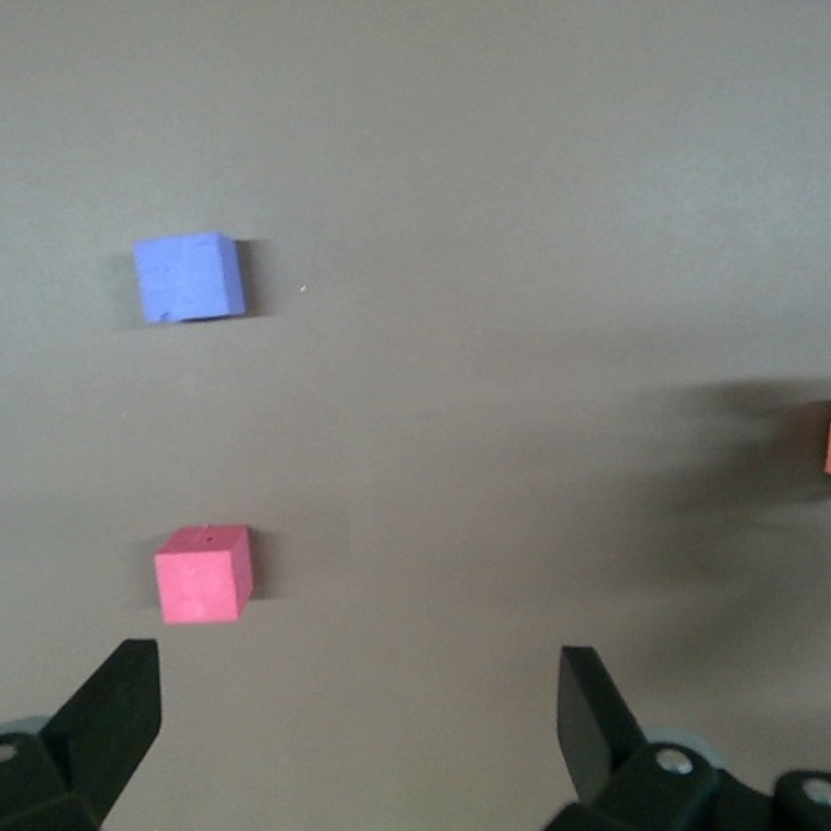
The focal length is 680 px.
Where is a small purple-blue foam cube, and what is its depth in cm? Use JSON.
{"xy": [189, 272], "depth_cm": 48.7}
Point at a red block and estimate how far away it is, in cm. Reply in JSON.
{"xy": [205, 576], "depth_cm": 53.3}
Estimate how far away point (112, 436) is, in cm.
56.9
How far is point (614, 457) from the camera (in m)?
0.579
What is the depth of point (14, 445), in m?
0.569
